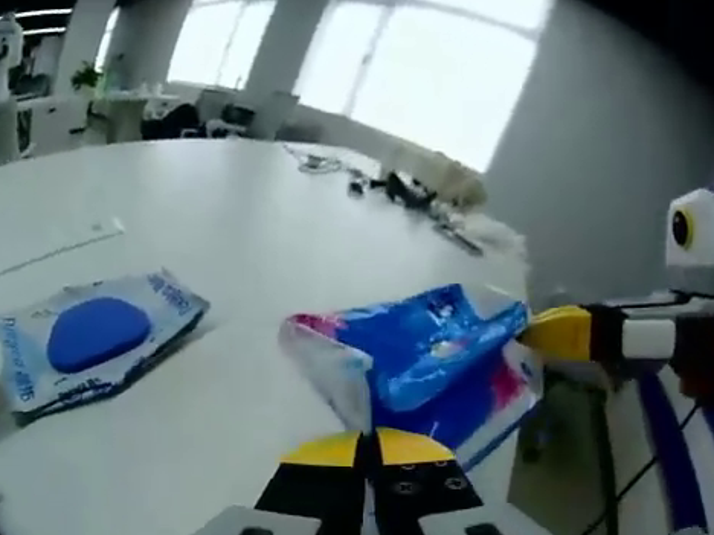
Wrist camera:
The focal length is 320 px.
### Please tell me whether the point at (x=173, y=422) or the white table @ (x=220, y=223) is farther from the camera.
The white table @ (x=220, y=223)

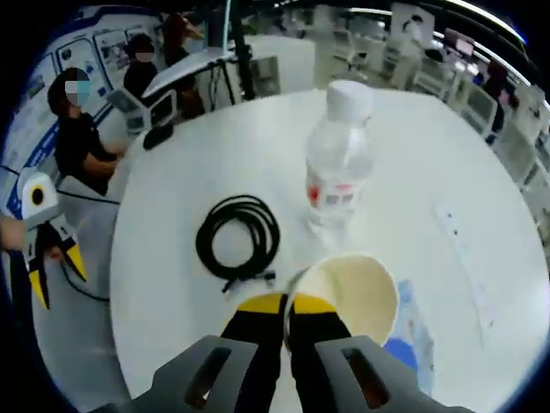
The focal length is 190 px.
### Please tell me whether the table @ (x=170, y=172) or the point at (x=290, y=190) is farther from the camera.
The table @ (x=170, y=172)

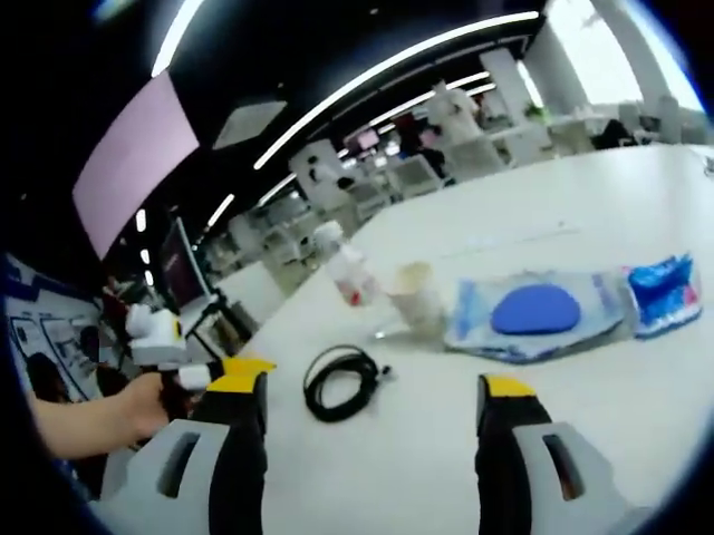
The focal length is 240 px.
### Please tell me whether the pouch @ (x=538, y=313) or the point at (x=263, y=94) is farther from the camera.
The point at (x=263, y=94)

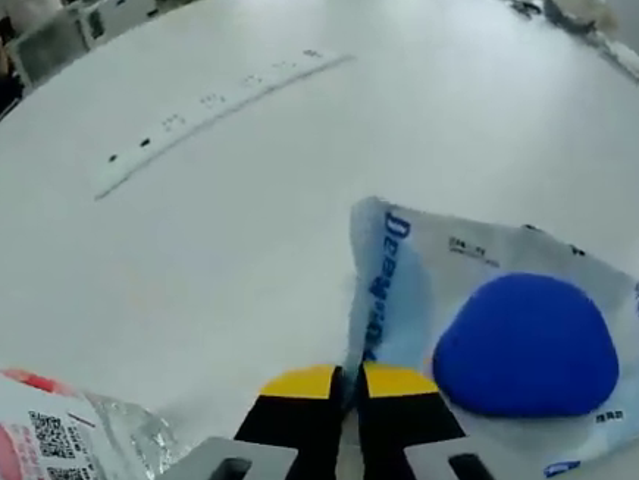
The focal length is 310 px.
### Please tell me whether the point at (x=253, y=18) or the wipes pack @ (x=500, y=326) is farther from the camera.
The point at (x=253, y=18)

